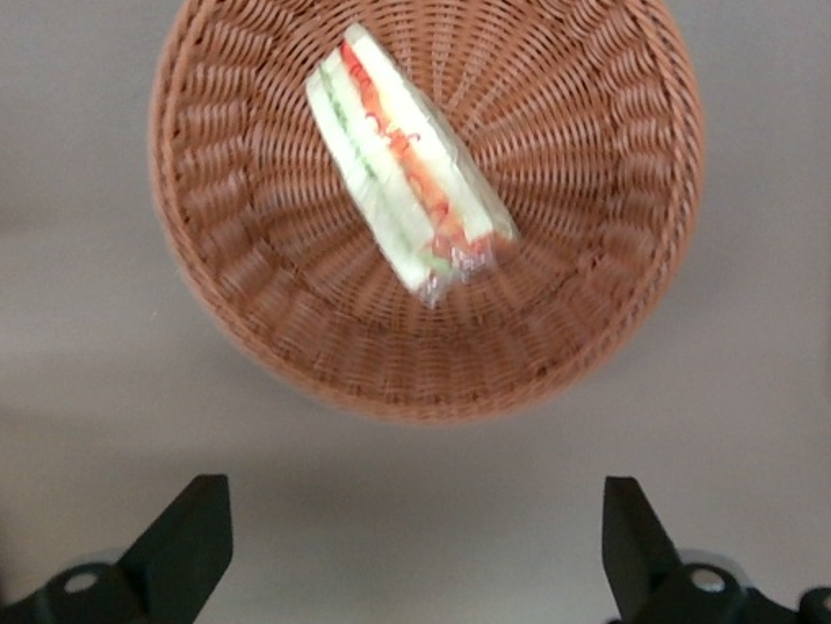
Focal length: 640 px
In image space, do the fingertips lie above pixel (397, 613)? yes
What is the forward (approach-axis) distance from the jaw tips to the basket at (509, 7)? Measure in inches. ~8.4 inches
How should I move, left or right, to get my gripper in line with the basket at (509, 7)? right
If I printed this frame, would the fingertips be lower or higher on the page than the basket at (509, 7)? lower
